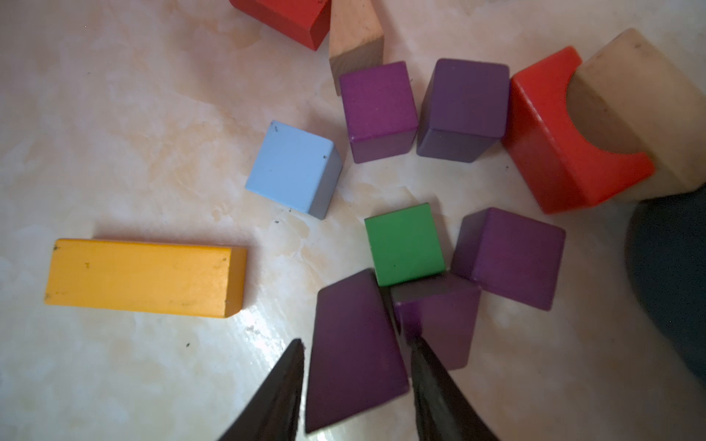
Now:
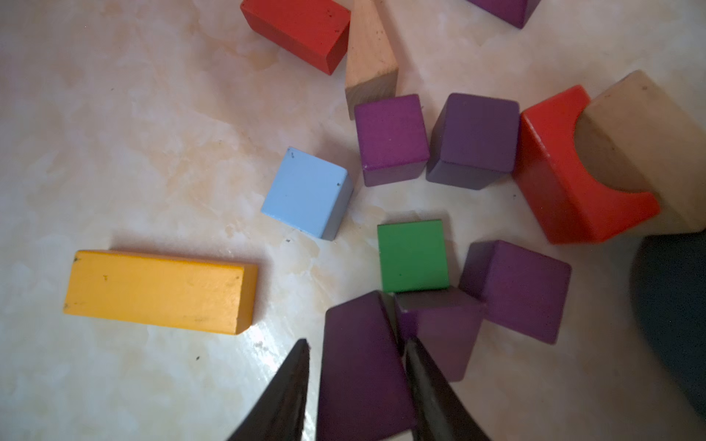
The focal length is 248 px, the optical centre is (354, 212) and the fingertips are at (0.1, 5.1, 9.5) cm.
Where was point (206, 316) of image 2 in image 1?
[193, 300]
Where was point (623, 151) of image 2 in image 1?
[616, 112]
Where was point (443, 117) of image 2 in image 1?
[432, 84]
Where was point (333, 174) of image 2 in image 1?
[319, 146]
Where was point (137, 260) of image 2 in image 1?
[120, 246]
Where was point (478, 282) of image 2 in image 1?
[471, 253]
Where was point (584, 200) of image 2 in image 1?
[577, 164]
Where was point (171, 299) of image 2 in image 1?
[157, 284]
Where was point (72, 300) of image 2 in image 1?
[53, 289]
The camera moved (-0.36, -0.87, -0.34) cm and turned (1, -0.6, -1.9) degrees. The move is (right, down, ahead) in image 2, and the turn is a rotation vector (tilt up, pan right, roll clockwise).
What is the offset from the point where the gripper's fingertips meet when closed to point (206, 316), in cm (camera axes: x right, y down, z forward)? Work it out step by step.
In image 1: (193, 300)
Lens distortion: small
With the camera's turn undone = (193, 300) rotated by (-1, 0.6, 1.9) degrees = (193, 299)
Parallax in y = 299 - 316 = -17 px
Pixels from centre = 299 - 212 = 87 px
Depth = (focal length × move down - pixels from centre × move ahead) / parallax = (248 × (-0.87) - 87 × (-0.34)) / (-17) = (-215.76 - (-29.58)) / (-17) = -186.18 / (-17) = 11.0 cm
Right of the camera ≈ -6.7 cm
Down from the camera ≈ 4.3 cm
Offset = (right, down, depth) - fingertips = (-6.7, 4.3, 11.0) - (0.1, 5.1, 9.5) = (-6.8, -0.8, 1.5) cm
Would the fingertips close on that exact spot? no
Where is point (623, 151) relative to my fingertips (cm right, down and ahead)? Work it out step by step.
In image 1: (616, 112)
Lens distortion: small
With the camera's turn undone = (616, 112) rotated by (-1, 0.6, 1.9) degrees = (623, 125)
Parallax in y = 125 - 151 = -26 px
Pixels from centre = 125 - 212 = -87 px
Depth = (focal length × move down - pixels from centre × move ahead) / parallax = (248 × (-0.87) - (-87) × (-0.34)) / (-26) = (-215.76 - 29.58) / (-26) = -245.34 / (-26) = 9.4 cm
Right of the camera ≈ 10.2 cm
Down from the camera ≈ -2.1 cm
Offset = (right, down, depth) - fingertips = (10.2, -2.1, 9.4) - (0.1, 5.1, 9.5) = (10.1, -7.2, -0.1) cm
Would the fingertips close on that exact spot? no
